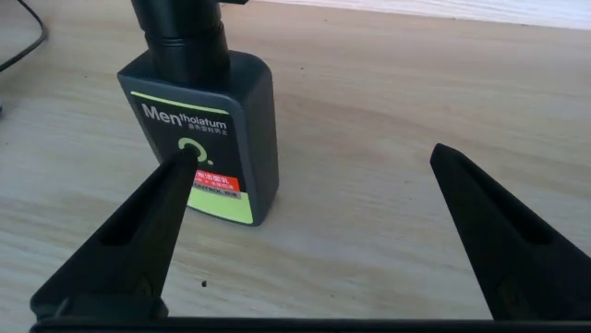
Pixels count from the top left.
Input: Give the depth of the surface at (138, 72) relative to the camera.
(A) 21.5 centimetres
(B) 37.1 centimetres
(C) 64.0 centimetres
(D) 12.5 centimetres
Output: D
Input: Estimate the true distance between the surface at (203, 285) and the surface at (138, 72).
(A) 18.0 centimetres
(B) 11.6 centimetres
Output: B
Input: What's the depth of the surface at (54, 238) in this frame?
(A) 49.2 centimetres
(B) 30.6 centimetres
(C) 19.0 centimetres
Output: C
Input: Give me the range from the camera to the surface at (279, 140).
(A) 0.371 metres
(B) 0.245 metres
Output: B
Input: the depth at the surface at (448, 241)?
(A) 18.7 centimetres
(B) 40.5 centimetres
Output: A
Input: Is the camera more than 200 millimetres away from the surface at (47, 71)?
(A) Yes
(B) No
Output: A
